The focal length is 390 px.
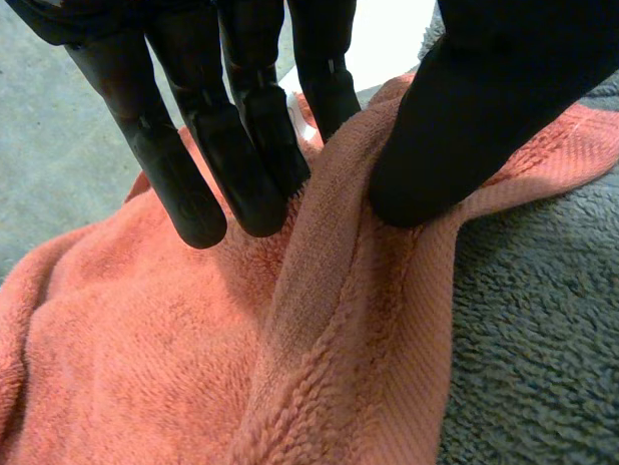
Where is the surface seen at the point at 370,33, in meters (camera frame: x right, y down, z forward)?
(0.057, -0.187, 0.370)

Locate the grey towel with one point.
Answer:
[546, 333]

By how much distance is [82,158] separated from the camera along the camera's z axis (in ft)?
1.530

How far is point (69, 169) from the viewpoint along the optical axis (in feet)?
1.522

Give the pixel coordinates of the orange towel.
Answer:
(186, 355)

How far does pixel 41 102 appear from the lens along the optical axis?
43.5 centimetres

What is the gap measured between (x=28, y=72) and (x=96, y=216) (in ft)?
0.565

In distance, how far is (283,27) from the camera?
512 millimetres

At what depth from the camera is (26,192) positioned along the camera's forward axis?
453mm

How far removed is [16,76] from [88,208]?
0.158 m

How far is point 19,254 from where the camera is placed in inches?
18.32

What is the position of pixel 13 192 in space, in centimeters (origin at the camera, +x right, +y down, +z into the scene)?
(-34.2, -4.6, 44.8)

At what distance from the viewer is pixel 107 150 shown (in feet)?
1.557

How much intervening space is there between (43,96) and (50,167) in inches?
3.11

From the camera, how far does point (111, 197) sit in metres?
0.490

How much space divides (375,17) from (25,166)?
419 mm
